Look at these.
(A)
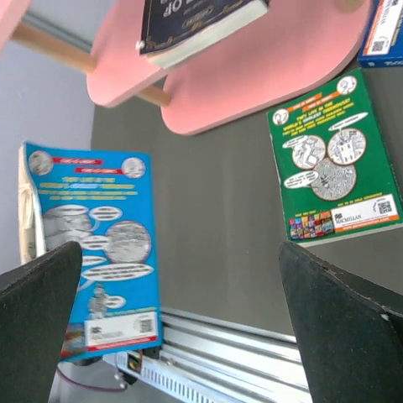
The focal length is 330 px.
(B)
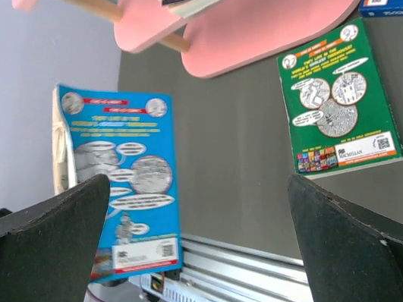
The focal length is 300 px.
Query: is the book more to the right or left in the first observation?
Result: Right
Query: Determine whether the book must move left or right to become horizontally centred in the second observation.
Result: Left
